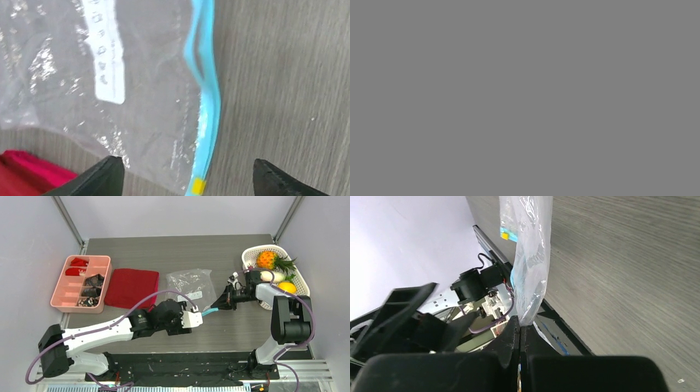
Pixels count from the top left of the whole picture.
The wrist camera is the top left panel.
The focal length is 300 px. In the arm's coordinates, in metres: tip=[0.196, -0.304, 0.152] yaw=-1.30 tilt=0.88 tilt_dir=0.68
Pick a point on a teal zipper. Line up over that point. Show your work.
Teal zipper: at (207, 73)
Spot straight below the gripper: (255, 135)
Gap right in the image ≈ -0.045 m
Gap up in the image ≈ 0.057 m
Image right, in the arm's axes = (cos(yaw), sin(yaw)) = (cos(-1.30), sin(-1.30)) = (0.267, -0.964)
Image up, in the arm's axes = (-sin(yaw), cos(yaw)) = (0.964, 0.267)
Move = gap right × image right + gap up × image up = -0.045 × (0.267, -0.964) + 0.057 × (0.964, 0.267) = (0.043, 0.059) m
Goal = tip + move = (0.196, -0.304) + (0.043, 0.059) = (0.239, -0.245) m
Length of the move = √(0.043² + 0.059²) = 0.073 m
Lined up to begin with (within 0.02 m)? 0.073 ≥ 0.02, so no
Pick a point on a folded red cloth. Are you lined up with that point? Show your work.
Folded red cloth: at (18, 180)
Spot straight below the gripper: (255, 135)
Gap right in the image ≈ -0.266 m
Gap up in the image ≈ -0.061 m
Image right, in the arm's axes = (cos(yaw), sin(yaw)) = (cos(-1.30), sin(-1.30)) = (0.267, -0.964)
Image up, in the arm's axes = (-sin(yaw), cos(yaw)) = (0.964, 0.267)
Move = gap right × image right + gap up × image up = -0.266 × (0.267, -0.964) + (-0.061) × (0.964, 0.267) = (-0.130, 0.240) m
Goal = tip + move = (0.196, -0.304) + (-0.130, 0.240) = (0.066, -0.064) m
Length of the move = √((-0.130)² + 0.240²) = 0.273 m
Lined up (within 0.02 m)? 0.273 ≥ 0.02, so no
